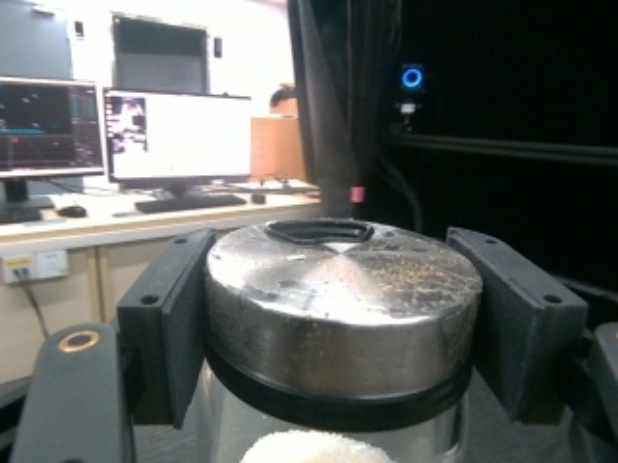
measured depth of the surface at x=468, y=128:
4.3 ft
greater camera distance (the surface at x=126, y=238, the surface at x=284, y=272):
The surface at x=126, y=238
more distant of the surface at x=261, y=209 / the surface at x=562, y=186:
The surface at x=261, y=209
